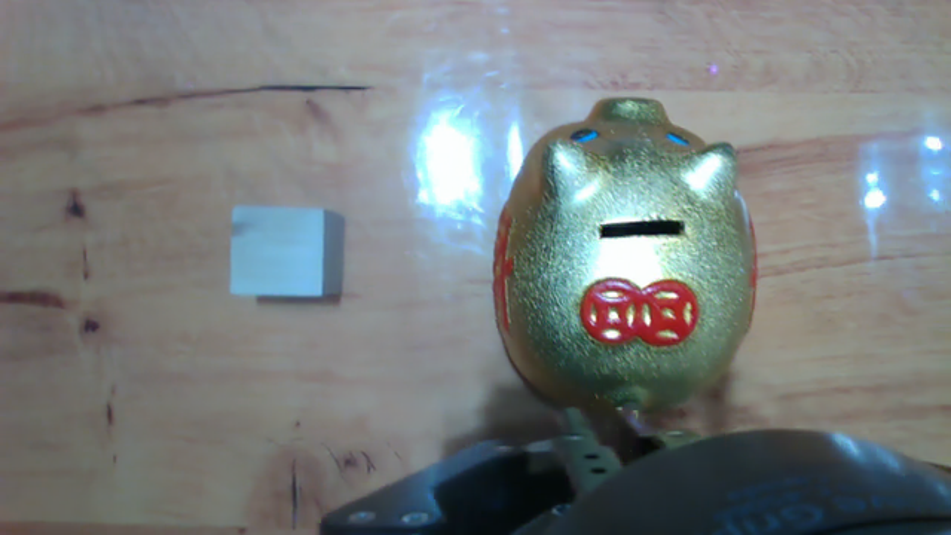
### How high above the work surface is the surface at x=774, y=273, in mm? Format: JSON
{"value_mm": 0}

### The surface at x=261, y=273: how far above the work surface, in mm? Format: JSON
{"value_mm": 49}

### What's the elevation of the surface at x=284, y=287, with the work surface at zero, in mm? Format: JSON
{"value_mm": 48}

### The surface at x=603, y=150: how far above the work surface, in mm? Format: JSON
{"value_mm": 103}

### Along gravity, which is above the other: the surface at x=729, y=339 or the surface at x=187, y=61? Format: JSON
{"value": "surface at x=729, y=339"}

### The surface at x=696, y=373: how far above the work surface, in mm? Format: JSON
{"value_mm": 106}

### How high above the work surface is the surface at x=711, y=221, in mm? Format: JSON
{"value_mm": 113}

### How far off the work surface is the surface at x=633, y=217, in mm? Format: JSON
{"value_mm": 118}

